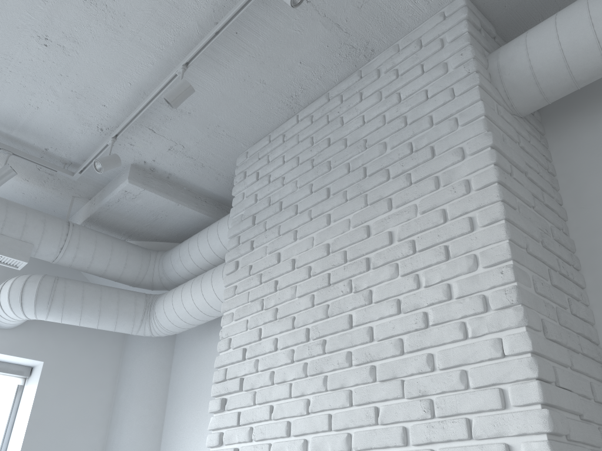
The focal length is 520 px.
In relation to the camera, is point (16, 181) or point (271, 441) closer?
point (271, 441)

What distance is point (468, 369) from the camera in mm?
1661

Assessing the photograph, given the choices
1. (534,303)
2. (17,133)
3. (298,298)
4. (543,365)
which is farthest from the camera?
(17,133)

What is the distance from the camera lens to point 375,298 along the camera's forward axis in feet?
6.69

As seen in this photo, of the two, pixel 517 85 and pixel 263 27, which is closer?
pixel 517 85

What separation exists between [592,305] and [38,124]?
307 cm

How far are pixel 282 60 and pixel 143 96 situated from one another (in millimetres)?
829

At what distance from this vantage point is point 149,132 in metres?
3.19

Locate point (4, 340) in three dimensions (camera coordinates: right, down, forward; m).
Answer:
(-2.13, 0.83, 3.75)

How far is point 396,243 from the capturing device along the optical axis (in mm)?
2079

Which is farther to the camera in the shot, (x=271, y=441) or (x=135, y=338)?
(x=135, y=338)

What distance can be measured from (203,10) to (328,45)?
2.04ft

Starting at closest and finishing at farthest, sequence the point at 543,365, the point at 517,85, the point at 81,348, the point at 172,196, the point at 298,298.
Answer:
the point at 543,365, the point at 517,85, the point at 298,298, the point at 172,196, the point at 81,348

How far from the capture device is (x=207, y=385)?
376 cm

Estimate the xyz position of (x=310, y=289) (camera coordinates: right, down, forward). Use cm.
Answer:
(4, 29, 235)

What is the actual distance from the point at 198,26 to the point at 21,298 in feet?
7.24

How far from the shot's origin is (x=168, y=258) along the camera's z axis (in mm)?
3856

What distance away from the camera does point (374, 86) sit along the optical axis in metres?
2.53

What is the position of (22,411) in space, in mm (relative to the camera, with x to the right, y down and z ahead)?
(-2060, 1374, 3850)

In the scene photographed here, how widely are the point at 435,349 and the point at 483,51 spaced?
1314mm

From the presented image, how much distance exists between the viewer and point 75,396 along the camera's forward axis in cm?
394

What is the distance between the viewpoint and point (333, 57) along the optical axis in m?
2.64

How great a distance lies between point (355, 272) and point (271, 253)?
661mm
